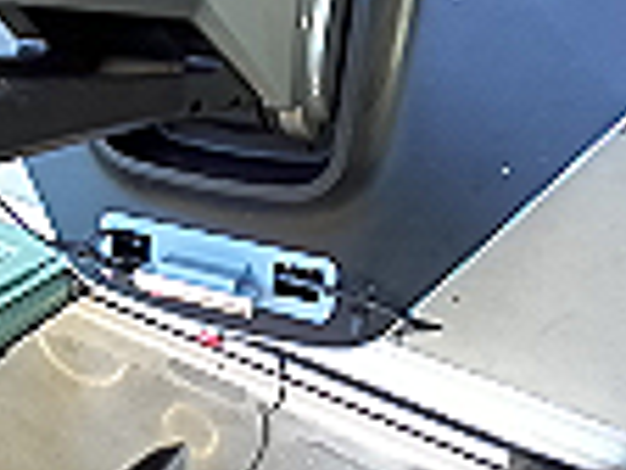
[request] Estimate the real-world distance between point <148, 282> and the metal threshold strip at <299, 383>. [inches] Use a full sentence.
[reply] The real-world distance between point <148, 282> and the metal threshold strip at <299, 383> is approximately 20.1 inches.
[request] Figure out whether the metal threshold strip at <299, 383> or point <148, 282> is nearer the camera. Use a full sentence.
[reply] Point <148, 282> and the metal threshold strip at <299, 383> differ in depth, and the closer of them is point <148, 282>.
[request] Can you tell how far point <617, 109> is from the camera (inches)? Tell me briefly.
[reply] The camera's distance to point <617, 109> comes out to 12.8 inches.
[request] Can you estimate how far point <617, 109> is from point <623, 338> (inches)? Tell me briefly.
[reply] Straight-line distance, point <623, 338> to point <617, 109>: 17.6 inches.
